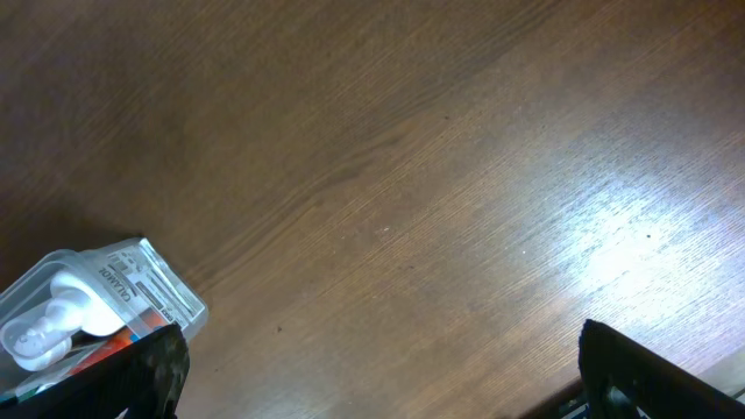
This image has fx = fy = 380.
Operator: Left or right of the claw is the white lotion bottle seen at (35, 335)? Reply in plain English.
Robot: Left, I think.
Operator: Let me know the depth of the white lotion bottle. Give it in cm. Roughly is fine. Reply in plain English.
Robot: That's 26 centimeters.
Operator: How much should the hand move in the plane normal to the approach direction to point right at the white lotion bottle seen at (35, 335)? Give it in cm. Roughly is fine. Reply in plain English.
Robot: Shift 23 centimeters left and 12 centimeters down.
